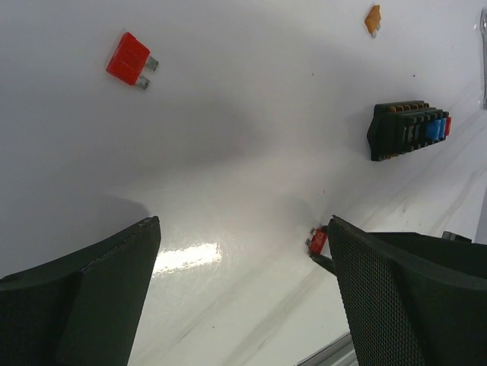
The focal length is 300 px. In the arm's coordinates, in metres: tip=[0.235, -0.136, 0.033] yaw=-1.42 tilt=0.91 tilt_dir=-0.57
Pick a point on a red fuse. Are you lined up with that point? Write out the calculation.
Red fuse: pixel (131, 57)
Going straight down, the gripper lands at: (201, 206)
Error right in the image ≈ -0.034 m
Error up in the image ≈ 0.076 m
Image right, in the arm's axes = (cos(yaw), sin(yaw)) = (cos(-1.42), sin(-1.42)) = (0.150, -0.989)
Image up, in the arm's axes = (-sin(yaw), cos(yaw)) = (0.989, 0.150)
Move = error right × image right + error up × image up = -0.034 × (0.150, -0.989) + 0.076 × (0.989, 0.150) = (0.070, 0.045) m
New position = tip + move = (0.235, -0.136) + (0.070, 0.045) = (0.305, -0.091) m
Distance to move = √(0.070² + 0.045²) = 0.083 m
Lined up (within 0.02 m)? 0.083 ≥ 0.02, so no
